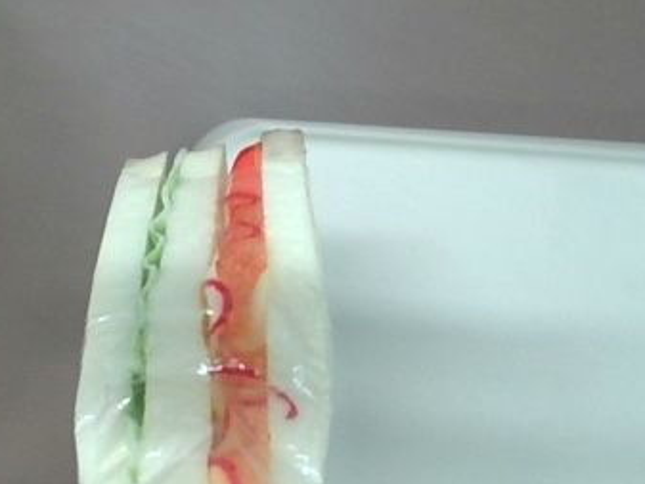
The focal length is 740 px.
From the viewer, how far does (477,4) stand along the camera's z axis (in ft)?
1.24

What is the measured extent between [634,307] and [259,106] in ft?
0.71

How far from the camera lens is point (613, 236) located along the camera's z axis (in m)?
0.39

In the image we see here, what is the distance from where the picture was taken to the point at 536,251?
0.39 metres

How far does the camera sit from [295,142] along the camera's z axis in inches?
7.14

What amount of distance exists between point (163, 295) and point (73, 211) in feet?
0.83

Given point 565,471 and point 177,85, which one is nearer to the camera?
point 177,85

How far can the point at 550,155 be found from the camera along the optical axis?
384 mm

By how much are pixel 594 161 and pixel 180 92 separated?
20.8cm

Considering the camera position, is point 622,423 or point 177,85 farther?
point 622,423

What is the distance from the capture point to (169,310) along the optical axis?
0.453 feet

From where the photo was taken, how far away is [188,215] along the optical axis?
0.516ft

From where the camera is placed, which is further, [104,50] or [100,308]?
[104,50]

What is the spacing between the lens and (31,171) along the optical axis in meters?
0.37

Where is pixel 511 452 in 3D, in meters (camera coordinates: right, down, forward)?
(0.101, 0.113, 0.398)

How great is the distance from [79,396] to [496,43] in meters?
0.31

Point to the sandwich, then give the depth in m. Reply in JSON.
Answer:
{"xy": [207, 439], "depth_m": 0.123}

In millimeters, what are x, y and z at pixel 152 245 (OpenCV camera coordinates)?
(-35, 1, 151)
